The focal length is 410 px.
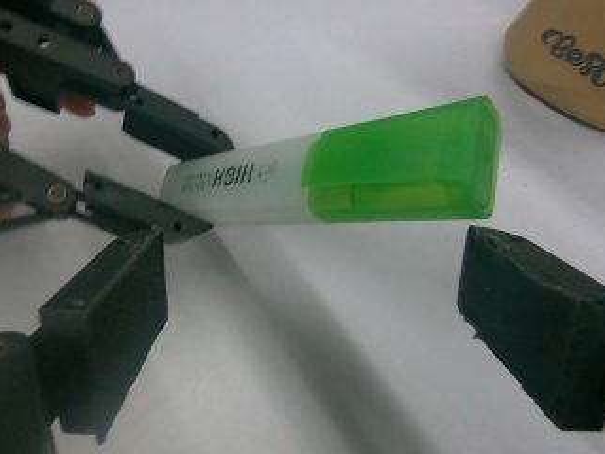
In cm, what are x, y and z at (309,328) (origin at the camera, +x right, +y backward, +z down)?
(0.2, -16.5, 4.0)

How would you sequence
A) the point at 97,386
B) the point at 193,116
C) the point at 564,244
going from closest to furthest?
1. the point at 97,386
2. the point at 193,116
3. the point at 564,244

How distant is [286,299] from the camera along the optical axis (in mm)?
171

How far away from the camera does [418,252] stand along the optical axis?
17.4 centimetres

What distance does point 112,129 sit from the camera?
22.8 cm

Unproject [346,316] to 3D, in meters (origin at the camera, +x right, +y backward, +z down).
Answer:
(0.017, -0.165, 0.036)

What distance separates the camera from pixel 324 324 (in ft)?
0.540

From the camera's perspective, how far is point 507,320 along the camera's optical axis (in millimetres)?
82

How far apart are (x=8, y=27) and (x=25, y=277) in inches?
4.71

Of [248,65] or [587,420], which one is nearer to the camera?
[587,420]

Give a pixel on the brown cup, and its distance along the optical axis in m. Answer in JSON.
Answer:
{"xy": [596, 65], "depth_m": 0.167}

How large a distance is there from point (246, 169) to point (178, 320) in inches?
3.33

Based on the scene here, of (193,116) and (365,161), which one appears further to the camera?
(193,116)

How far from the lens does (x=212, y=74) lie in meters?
0.239

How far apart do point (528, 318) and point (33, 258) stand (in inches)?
8.28

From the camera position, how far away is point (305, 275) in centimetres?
17.5

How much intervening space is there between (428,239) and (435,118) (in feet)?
0.314

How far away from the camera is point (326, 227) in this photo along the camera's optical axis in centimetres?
18.4
